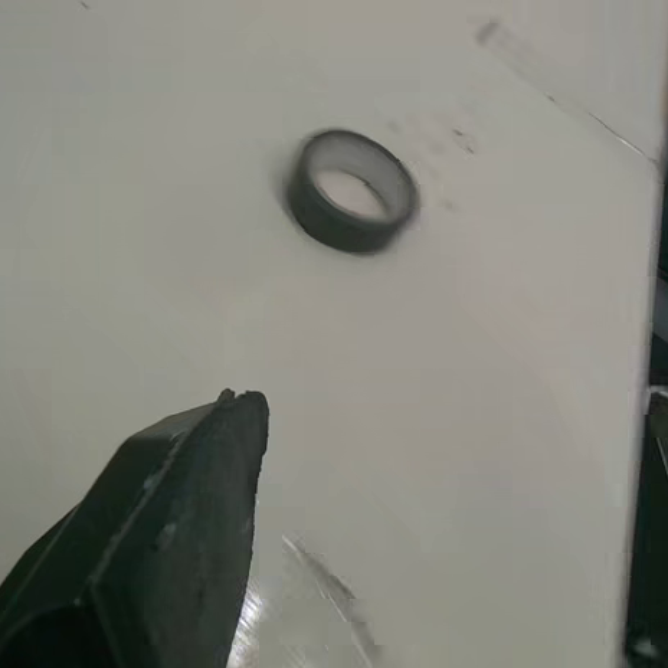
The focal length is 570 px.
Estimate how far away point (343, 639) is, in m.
0.159
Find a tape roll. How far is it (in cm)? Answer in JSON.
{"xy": [344, 151], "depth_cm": 23.5}
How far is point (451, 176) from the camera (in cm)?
28.3
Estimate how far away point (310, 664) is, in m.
0.152
